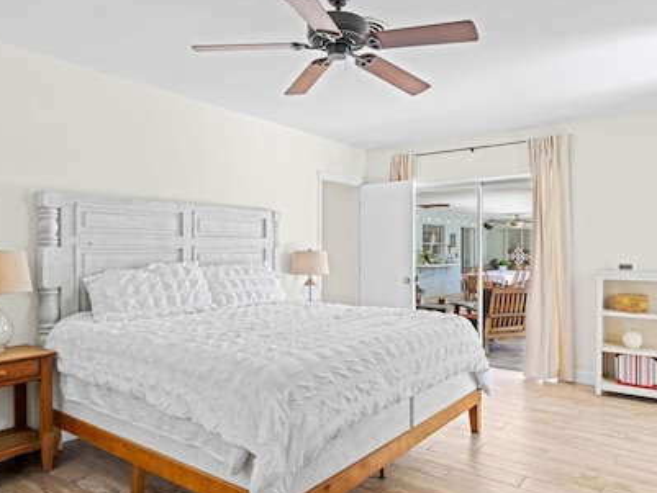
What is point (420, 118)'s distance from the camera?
491cm

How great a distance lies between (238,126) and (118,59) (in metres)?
1.45

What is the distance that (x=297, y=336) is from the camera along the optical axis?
9.58ft

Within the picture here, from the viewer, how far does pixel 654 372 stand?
4.32m

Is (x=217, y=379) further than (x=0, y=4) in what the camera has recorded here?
No

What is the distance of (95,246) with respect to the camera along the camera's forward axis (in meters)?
3.80

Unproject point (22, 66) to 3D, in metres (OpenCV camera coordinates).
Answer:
(-1.97, -1.17, 3.48)

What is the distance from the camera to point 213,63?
3.57 meters

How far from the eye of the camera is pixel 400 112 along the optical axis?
15.4ft

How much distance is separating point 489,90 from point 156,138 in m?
2.68

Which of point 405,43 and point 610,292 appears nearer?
point 405,43

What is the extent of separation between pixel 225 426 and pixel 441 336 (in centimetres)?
152

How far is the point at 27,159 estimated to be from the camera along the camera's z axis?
3530 mm

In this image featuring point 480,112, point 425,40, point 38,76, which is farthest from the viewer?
point 480,112

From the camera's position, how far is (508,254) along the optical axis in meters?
5.65

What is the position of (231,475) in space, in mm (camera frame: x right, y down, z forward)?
(-399, 963, 2280)

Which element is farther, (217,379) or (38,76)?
(38,76)

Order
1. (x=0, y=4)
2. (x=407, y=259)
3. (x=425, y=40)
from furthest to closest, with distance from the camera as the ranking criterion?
(x=407, y=259) → (x=0, y=4) → (x=425, y=40)

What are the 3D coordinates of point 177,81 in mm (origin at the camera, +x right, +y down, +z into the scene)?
(-1133, -1261, 3995)

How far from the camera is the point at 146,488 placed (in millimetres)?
3019

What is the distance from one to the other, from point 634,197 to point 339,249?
3385mm

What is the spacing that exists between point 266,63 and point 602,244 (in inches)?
139

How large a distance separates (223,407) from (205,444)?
0.24m
